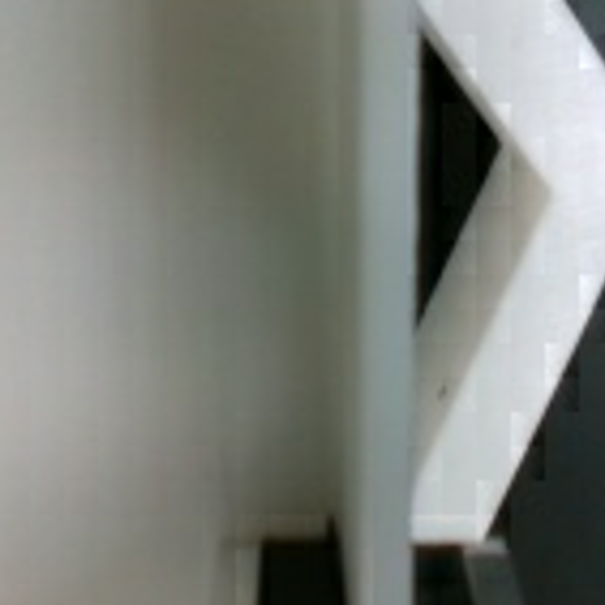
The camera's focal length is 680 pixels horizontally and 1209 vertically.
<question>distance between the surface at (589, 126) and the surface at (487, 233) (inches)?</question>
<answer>1.2in or so.</answer>
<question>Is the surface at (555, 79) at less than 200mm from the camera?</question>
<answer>yes</answer>
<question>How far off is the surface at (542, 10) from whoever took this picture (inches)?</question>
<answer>Close to 6.0in.</answer>
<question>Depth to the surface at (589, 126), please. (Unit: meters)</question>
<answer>The surface at (589, 126) sits about 0.160m away.</answer>
